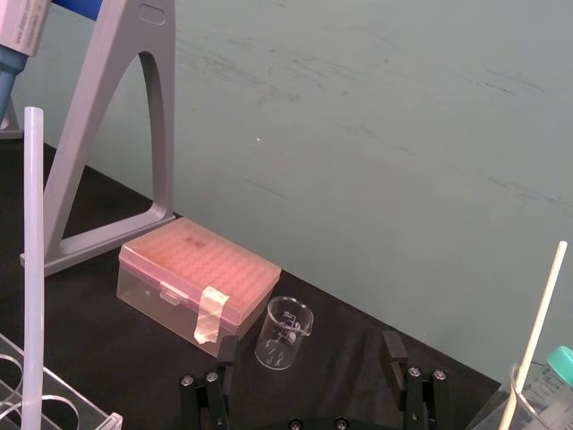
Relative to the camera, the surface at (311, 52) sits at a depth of 610 mm.
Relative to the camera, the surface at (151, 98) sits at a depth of 329 mm.
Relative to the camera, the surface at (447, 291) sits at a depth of 648 mm.
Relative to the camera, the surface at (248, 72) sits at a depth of 660 mm.
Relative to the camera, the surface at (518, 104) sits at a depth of 526 mm.
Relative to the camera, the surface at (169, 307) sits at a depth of 282 mm.
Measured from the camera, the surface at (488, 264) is 609 mm away.
